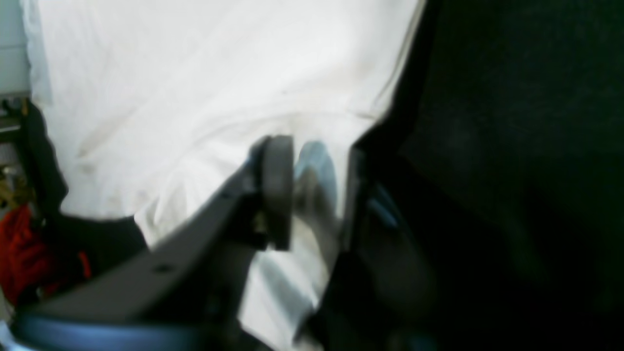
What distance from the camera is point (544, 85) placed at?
6.6 cm

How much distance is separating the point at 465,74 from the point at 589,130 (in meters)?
0.032

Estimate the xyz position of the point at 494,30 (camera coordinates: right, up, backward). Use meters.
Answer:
(0.048, 0.038, -0.069)

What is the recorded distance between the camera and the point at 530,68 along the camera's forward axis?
6.7 cm

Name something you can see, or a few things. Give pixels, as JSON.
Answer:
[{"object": "T-shirt", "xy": [195, 72]}]

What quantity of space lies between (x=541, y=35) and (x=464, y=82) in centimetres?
1.9

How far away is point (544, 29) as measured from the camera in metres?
0.064

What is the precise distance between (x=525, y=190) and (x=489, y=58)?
38mm

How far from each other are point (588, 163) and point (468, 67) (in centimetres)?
3.8

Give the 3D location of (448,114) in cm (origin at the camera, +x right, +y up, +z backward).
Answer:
(4.1, 1.8, -8.1)

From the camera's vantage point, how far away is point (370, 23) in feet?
0.283

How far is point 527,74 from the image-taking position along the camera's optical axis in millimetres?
68

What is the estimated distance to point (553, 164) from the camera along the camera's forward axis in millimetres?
69

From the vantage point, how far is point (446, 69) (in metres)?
0.078

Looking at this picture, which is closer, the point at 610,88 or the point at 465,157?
the point at 610,88

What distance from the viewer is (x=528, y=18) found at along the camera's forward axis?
0.065 metres
